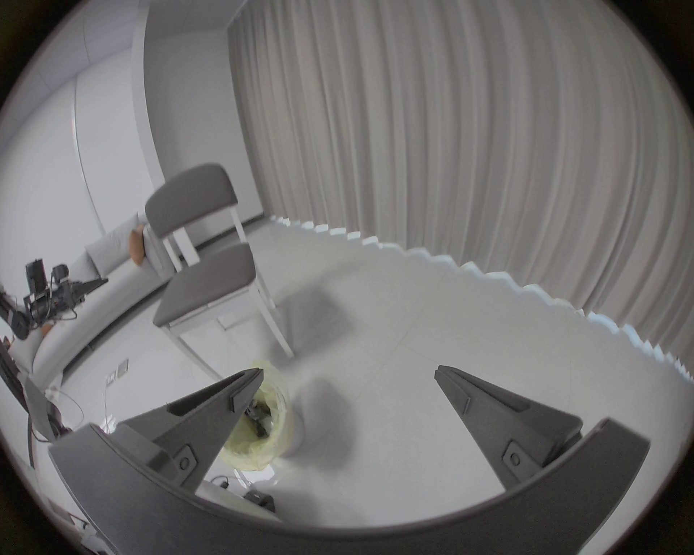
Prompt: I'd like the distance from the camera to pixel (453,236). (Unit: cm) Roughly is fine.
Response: ~104 centimetres

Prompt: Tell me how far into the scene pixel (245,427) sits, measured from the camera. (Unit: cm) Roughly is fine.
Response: ~43 centimetres

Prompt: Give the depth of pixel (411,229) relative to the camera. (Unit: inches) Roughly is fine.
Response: ~49 inches

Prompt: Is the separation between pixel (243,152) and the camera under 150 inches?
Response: yes

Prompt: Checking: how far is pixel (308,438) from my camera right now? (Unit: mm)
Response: ~501 millimetres

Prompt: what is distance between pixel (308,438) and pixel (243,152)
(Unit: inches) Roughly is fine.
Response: ~121 inches

